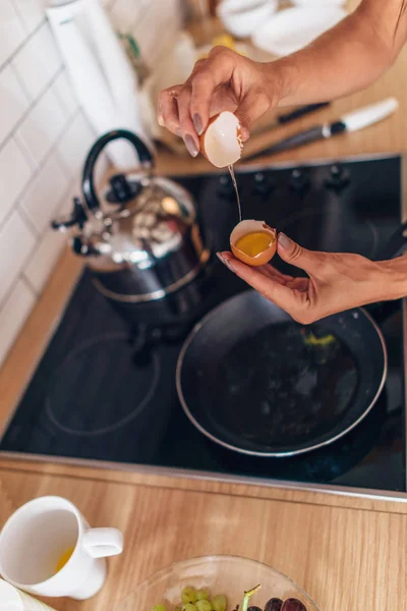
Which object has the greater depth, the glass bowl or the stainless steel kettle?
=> stainless steel kettle
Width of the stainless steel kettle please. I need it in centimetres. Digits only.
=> 21.8
